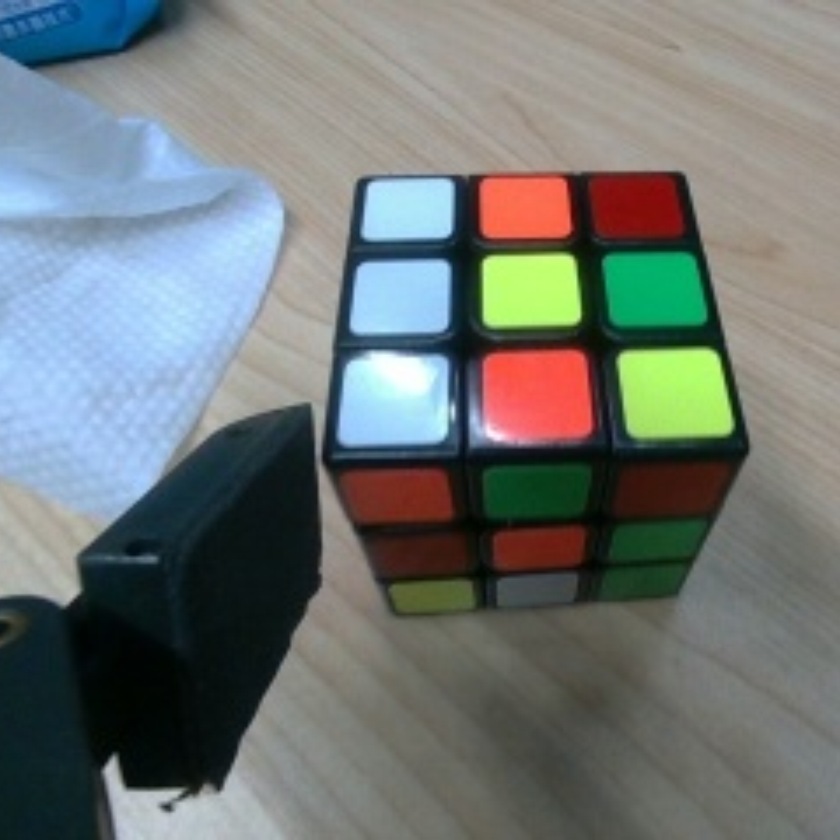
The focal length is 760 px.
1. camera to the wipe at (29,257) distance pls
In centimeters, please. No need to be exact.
19 centimeters
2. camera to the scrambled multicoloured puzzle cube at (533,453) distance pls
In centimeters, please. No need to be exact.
10 centimeters
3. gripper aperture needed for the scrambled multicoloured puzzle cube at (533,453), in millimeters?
48 millimeters
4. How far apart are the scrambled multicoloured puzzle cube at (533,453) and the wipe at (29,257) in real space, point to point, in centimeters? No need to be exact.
16 centimeters
